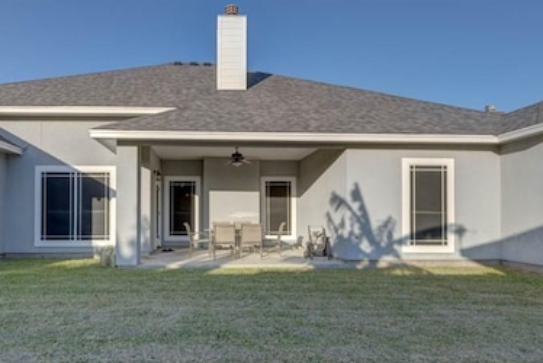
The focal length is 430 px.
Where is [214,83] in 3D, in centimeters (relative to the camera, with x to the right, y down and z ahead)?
(-190, -311, 1384)

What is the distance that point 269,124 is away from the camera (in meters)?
10.1

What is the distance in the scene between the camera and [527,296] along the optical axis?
7254 millimetres

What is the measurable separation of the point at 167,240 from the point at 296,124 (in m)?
6.21

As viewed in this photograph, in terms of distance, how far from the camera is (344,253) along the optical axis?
10.3m

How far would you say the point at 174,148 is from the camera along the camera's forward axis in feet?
37.6

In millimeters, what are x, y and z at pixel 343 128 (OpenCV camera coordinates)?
(1562, -1172, 10130)

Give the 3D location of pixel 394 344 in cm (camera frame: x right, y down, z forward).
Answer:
(124, 170, 454)

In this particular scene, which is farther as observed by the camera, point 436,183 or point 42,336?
point 436,183

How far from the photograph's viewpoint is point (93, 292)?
6532 mm

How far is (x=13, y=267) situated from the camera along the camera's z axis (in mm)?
8970

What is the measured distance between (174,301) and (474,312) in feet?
13.5

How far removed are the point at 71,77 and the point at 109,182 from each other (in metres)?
4.33

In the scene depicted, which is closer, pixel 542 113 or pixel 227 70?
pixel 542 113

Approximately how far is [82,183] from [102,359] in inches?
340

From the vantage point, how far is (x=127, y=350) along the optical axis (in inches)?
156

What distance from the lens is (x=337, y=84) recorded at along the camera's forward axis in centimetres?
1453

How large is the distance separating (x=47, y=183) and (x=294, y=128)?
271 inches

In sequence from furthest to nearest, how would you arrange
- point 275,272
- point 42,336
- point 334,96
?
point 334,96 → point 275,272 → point 42,336

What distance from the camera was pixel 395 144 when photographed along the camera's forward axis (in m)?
10.5

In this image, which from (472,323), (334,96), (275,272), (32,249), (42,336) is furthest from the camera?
(334,96)

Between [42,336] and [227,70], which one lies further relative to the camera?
[227,70]

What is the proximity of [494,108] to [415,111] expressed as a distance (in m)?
11.1
